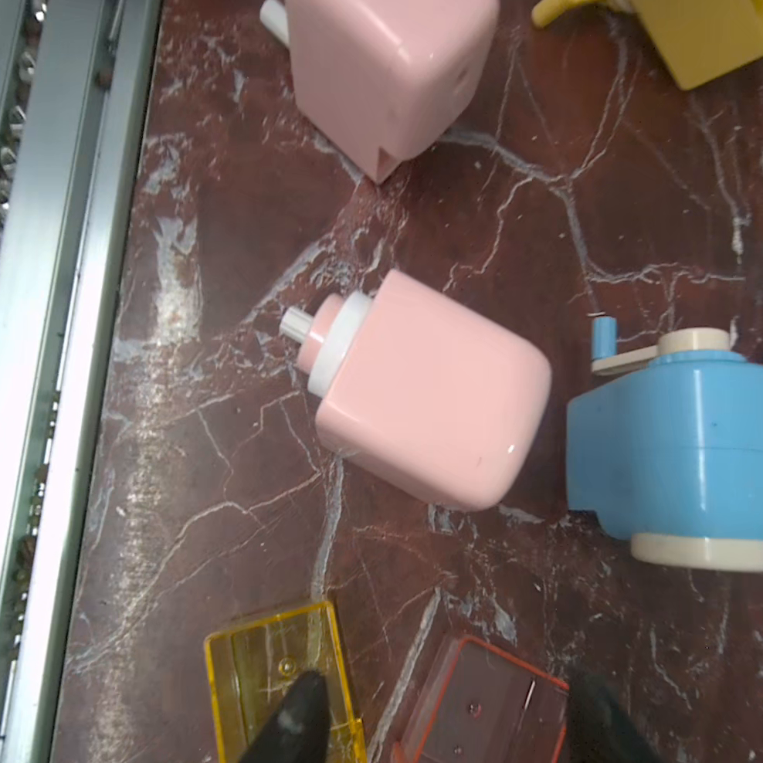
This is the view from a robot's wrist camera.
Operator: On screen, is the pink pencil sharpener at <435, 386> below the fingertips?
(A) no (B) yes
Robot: A
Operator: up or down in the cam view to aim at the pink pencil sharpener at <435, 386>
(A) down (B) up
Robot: B
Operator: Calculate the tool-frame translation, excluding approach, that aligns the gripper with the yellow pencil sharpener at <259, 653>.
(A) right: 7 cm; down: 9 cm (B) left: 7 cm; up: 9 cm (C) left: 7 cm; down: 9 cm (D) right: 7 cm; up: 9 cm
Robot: C
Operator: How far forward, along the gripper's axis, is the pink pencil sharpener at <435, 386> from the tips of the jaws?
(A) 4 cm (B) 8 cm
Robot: B
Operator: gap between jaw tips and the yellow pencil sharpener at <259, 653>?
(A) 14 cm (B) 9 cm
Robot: A
